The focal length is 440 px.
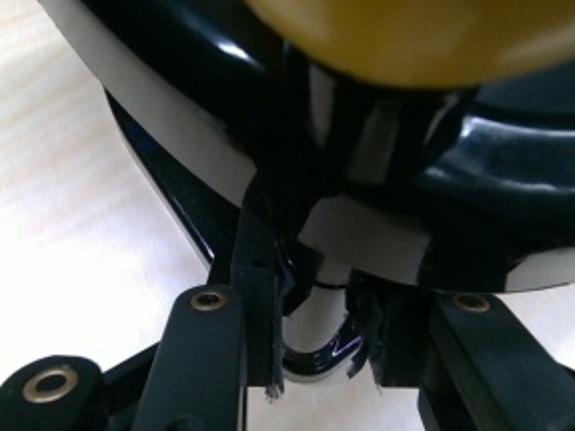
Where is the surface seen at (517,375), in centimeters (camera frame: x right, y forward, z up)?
(3.1, 5.8, -2.1)

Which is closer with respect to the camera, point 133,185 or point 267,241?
point 267,241

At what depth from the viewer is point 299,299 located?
9.1cm

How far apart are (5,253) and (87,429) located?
0.393 ft

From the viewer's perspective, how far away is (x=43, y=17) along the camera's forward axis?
205mm

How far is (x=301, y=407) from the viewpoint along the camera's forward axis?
0.428 feet

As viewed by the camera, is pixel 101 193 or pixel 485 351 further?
pixel 101 193

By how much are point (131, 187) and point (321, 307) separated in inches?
4.00

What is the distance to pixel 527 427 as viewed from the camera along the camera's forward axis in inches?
1.98

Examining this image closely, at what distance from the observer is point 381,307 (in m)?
0.079

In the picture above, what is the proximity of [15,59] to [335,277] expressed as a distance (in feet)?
0.615

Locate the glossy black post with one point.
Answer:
(315, 323)

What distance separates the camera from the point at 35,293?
0.143 meters

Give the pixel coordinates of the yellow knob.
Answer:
(455, 23)

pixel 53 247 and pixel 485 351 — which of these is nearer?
pixel 485 351

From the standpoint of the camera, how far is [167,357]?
6.0cm

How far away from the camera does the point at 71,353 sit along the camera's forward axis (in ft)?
0.443

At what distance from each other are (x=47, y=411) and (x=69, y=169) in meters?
0.131

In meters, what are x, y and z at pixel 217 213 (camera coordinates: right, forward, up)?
(-0.022, 0.137, 0.001)
